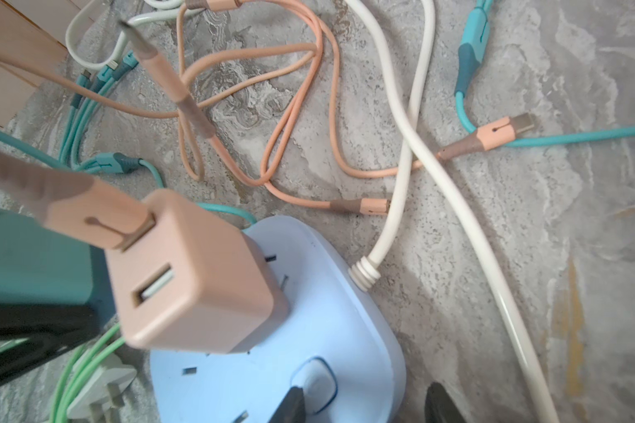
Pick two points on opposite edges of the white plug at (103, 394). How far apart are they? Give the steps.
Real span: about 2.2 cm
Edges: (87, 382), (120, 406)
Span in the image = sqrt((120 - 87)^2 + (406 - 382)^2) = 41 px
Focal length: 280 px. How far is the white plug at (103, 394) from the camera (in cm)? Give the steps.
Depth = focal length * real span / span in the image = 280 * 2.2 / 41 = 15.0 cm
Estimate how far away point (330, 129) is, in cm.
16.1
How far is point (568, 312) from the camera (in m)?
0.11
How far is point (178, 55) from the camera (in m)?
0.24
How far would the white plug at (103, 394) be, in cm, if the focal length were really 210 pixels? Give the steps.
Depth = focal length * real span / span in the image = 210 * 2.2 / 41 = 11.3 cm
